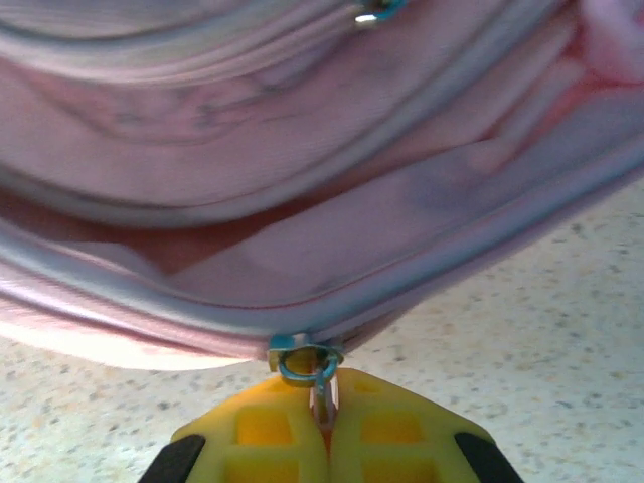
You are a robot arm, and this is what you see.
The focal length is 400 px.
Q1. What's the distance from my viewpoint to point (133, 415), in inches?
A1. 6

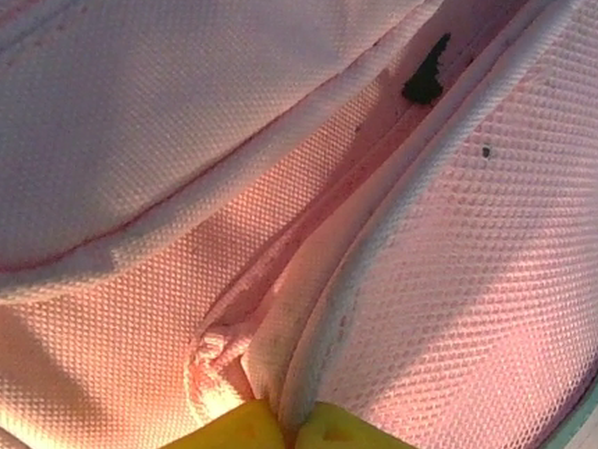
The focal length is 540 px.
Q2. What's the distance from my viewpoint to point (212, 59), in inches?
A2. 4

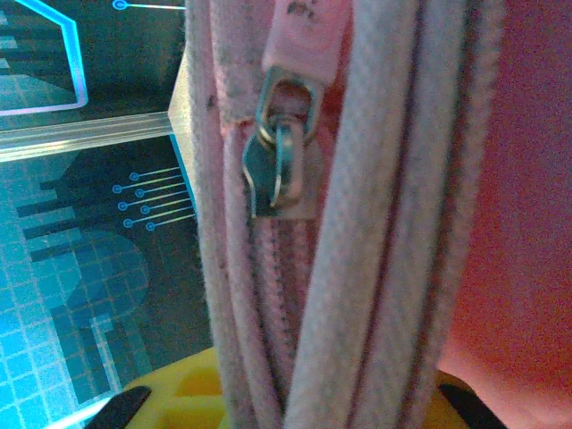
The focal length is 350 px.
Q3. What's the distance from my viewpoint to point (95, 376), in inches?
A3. 25

